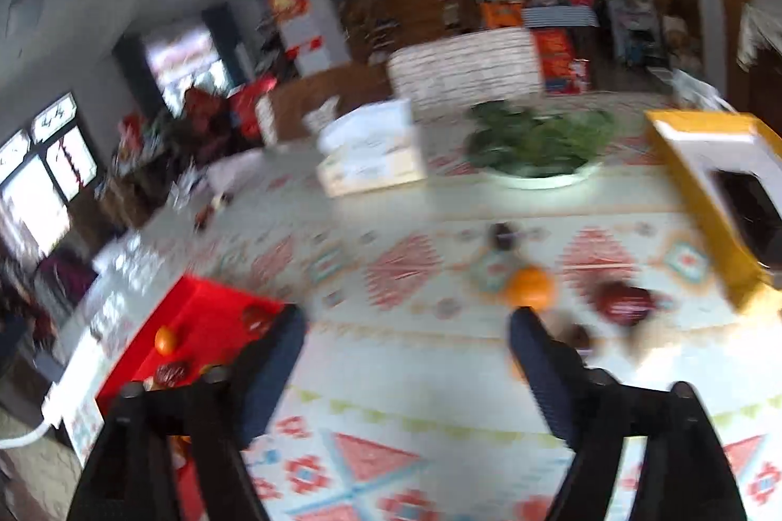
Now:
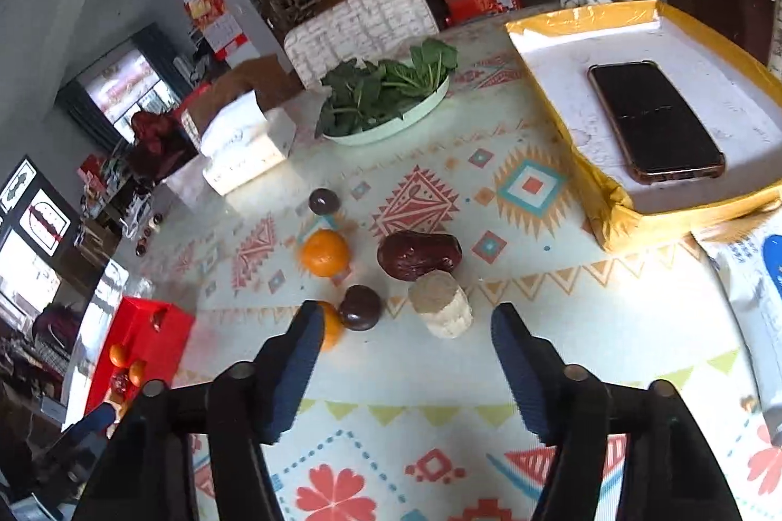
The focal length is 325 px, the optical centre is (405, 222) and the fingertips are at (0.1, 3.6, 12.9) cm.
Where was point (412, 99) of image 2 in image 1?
[574, 158]
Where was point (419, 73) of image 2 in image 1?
[584, 136]
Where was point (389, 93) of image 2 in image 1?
[556, 147]
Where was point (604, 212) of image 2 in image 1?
[749, 287]
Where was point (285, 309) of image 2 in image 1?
[473, 340]
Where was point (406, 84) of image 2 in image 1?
[573, 143]
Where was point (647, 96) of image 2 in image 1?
[756, 204]
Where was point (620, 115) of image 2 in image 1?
[744, 217]
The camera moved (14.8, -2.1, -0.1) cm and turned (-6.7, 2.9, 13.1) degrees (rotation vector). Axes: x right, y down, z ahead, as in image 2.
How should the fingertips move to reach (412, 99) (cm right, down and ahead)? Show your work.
Match in image 1: (574, 158)
Lens distortion: too large to triangulate
Estimated depth: about 30.4 cm
Right of the camera: about 0.7 cm
Down from the camera: about -12.1 cm
From the fingertips = (right, down, depth) - fingertips = (0.7, -12.1, 30.4) - (0.1, 3.6, 12.9) = (0.6, -15.7, 17.5) cm
If I closed now, would that point be between the fingertips? no
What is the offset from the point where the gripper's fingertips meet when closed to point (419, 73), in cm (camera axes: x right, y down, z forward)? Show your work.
Match in image 1: (584, 136)
Lens distortion: too large to triangulate
Estimated depth: about 31.3 cm
Right of the camera: about 1.5 cm
Down from the camera: about -15.6 cm
From the fingertips = (right, down, depth) - fingertips = (1.5, -15.6, 31.3) - (0.1, 3.6, 12.9) = (1.4, -19.2, 18.4) cm
If I closed now, would that point be between the fingertips? no
